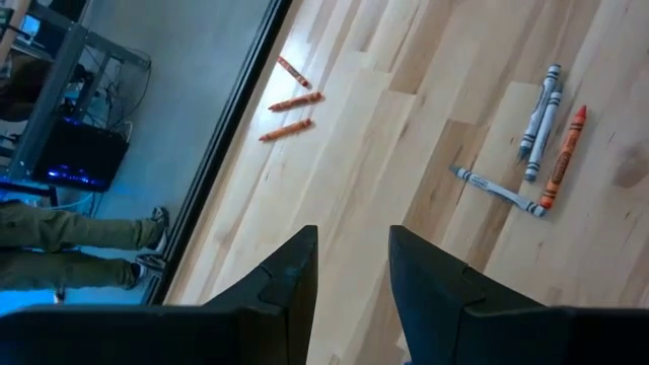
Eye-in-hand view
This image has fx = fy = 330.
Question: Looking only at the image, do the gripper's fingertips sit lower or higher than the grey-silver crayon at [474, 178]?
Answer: Lower

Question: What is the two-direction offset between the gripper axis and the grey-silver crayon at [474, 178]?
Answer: Right by 128 millimetres, then down by 44 millimetres

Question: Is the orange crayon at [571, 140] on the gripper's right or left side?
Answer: Right

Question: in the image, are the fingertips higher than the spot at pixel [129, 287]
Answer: Yes

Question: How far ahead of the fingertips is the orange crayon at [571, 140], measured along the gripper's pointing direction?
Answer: About 172 millimetres

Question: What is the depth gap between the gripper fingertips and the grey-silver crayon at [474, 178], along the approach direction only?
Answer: About 196 millimetres

